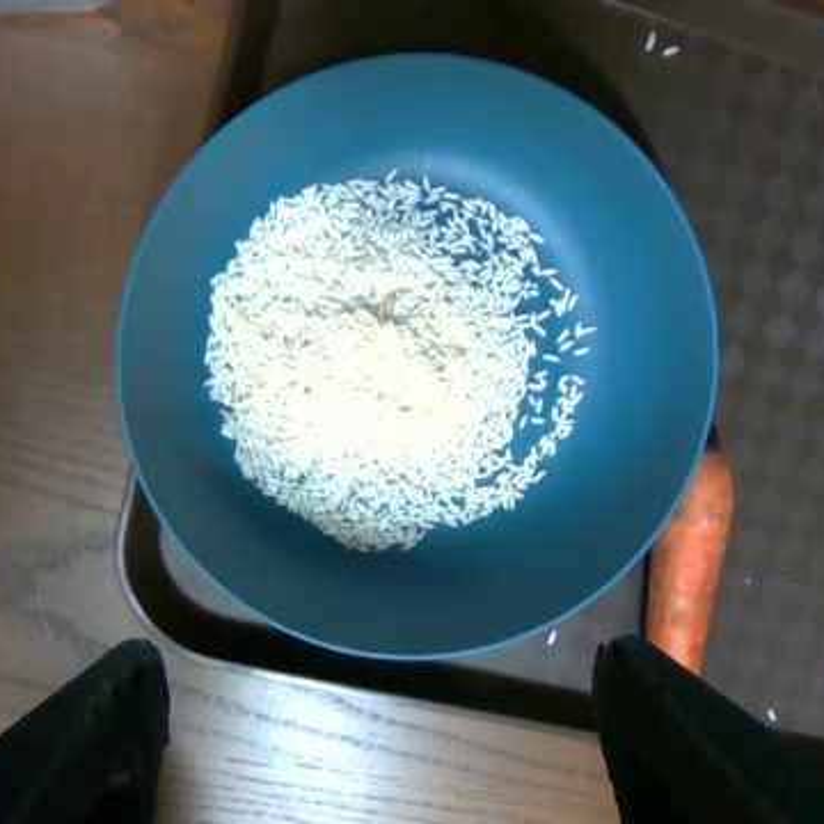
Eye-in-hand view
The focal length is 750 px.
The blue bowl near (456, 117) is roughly 0.20m across.
